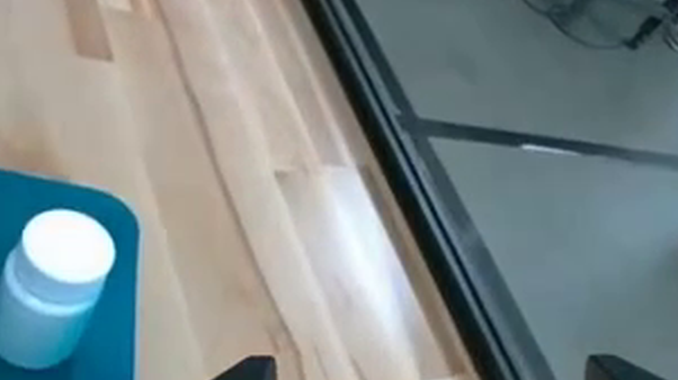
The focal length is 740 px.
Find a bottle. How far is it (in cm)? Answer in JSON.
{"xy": [59, 259], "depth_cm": 28.4}
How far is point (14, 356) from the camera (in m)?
0.32
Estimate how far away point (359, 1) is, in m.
2.55
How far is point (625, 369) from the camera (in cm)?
9.7
